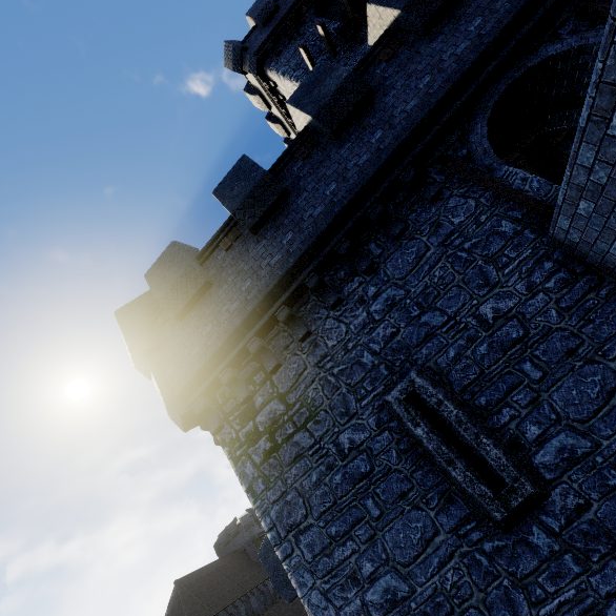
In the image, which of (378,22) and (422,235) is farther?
(378,22)

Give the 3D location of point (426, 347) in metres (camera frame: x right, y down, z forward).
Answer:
(2.17, 0.72, 6.24)

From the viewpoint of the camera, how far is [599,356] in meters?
5.07

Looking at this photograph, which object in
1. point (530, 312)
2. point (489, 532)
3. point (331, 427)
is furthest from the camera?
point (331, 427)

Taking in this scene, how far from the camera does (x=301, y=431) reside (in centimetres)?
693

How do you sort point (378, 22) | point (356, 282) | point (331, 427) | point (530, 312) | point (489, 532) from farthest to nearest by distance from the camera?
point (378, 22) > point (356, 282) > point (331, 427) > point (530, 312) > point (489, 532)

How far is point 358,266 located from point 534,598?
5.80m

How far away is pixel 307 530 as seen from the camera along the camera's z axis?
6.33 meters

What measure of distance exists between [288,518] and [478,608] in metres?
3.27

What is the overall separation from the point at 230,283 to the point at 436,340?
495 centimetres

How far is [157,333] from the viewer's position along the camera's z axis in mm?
9132

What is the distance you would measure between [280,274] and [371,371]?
2.92 metres

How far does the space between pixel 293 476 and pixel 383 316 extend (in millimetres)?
3646

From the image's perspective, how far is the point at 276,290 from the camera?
766cm

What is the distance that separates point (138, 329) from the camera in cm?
914

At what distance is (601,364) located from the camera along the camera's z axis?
5032 mm

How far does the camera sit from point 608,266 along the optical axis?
5097 millimetres

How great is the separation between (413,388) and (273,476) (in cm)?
342

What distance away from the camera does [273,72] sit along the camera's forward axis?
61.1 feet

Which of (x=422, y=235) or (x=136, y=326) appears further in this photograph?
(x=136, y=326)

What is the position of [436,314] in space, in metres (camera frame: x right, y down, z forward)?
(2.39, 0.12, 6.31)

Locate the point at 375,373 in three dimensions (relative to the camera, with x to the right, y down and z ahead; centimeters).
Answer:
(130, 127, 654)

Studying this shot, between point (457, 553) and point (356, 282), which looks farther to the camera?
point (356, 282)
